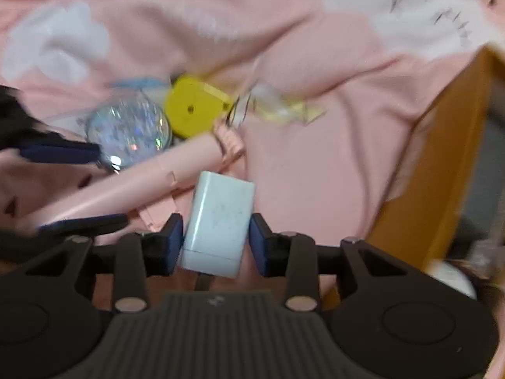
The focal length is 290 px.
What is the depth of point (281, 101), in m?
0.23
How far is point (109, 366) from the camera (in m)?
0.04
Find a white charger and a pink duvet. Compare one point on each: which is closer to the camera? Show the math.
White charger: pixel (218, 226), depth ≈ 12.7 cm
Pink duvet: pixel (356, 3), depth ≈ 23.2 cm
Depths: 12.7 < 23.2
Closer to the camera: white charger
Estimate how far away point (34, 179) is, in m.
0.19
